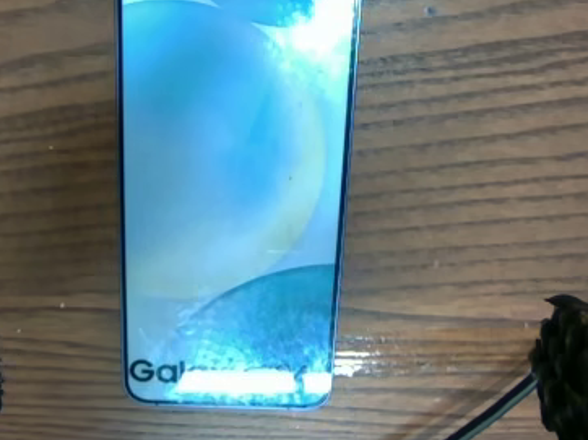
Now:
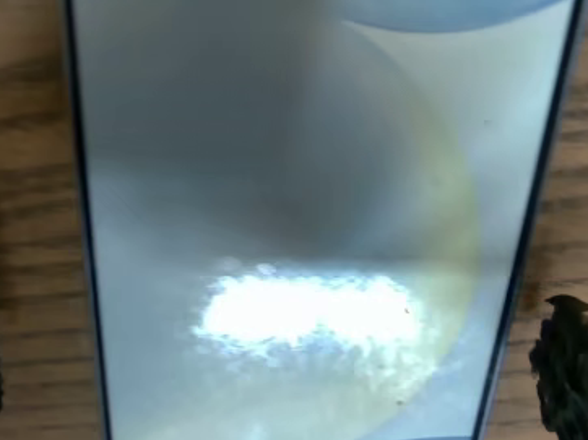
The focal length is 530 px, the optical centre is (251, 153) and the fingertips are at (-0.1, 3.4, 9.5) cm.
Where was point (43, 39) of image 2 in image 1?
[104, 33]
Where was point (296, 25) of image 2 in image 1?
[229, 24]
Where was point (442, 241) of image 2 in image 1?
[308, 139]
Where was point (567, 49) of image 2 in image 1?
[360, 38]
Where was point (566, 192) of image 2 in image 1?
[376, 118]
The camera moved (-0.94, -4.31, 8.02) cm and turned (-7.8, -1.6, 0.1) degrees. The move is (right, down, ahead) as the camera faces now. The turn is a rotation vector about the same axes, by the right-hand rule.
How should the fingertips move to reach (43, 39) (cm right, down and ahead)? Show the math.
Same point in image 1: (104, 33)
Lens distortion: small
With the camera's turn undone = (104, 33) rotated by (7.8, 1.6, -0.1) degrees = (114, -44)
Shift in y = -44 - 39 = -83 px
Pixels from centre = -44 - 153 = -197 px
Depth = (focal length * move down - pixels from centre * move ahead) / shift = (530 * (-4.31) - (-197) * 8.02) / (-83) = (-2284.3 - (-1579.94)) / (-83) = -704.36 / (-83) = 8.5 cm
Right of the camera = (x - centre x) * depth / focal length = (43 - 251) * 8.5 / 530 = -3.3 cm
Down from the camera = (y - centre y) * depth / focal length = (39 - 153) * 8.5 / 530 = -1.8 cm
From the fingertips = (right, down, depth) - fingertips = (-3.3, -1.8, 8.5) - (-0.1, 3.4, 9.5) = (-3.2, -5.2, -1.0) cm
Between the fingers? no
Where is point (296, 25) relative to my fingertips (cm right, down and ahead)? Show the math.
Same point in image 1: (229, 24)
Lens distortion: small
With the camera's turn undone = (229, 24) rotated by (7.8, 1.6, -0.1) degrees = (243, -55)
Shift in y = -55 - 25 = -80 px
Pixels from centre = -55 - 153 = -208 px
Depth = (focal length * move down - pixels from centre * move ahead) / shift = (530 * (-4.31) - (-208) * 8.02) / (-80) = (-2284.3 - (-1668.16)) / (-80) = -616.14 / (-80) = 7.7 cm
Right of the camera = (x - centre x) * depth / focal length = (296 - 251) * 7.7 / 530 = 0.7 cm
Down from the camera = (y - centre y) * depth / focal length = (25 - 153) * 7.7 / 530 = -1.9 cm
From the fingertips = (right, down, depth) - fingertips = (0.7, -1.9, 7.7) - (-0.1, 3.4, 9.5) = (0.8, -5.3, -1.8) cm
Between the fingers? no
